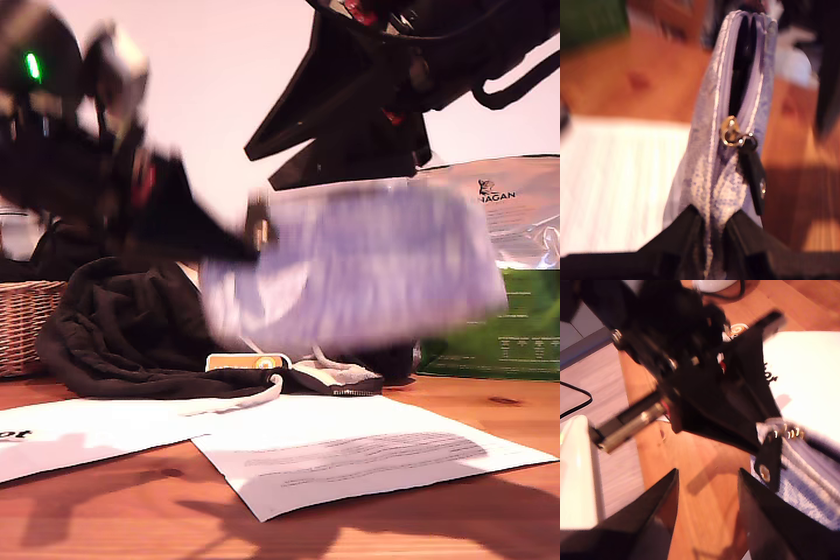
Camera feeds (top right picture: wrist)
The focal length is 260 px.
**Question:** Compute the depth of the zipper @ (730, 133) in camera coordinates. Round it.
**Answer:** 0.11 meters.

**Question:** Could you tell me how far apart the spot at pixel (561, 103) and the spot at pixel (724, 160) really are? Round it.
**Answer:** 0.27 meters.

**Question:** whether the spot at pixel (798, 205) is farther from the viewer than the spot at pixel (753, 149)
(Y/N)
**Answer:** Y.

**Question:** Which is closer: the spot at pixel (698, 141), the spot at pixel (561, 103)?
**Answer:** The spot at pixel (698, 141).

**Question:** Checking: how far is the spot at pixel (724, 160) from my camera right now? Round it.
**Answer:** 0.11 meters.

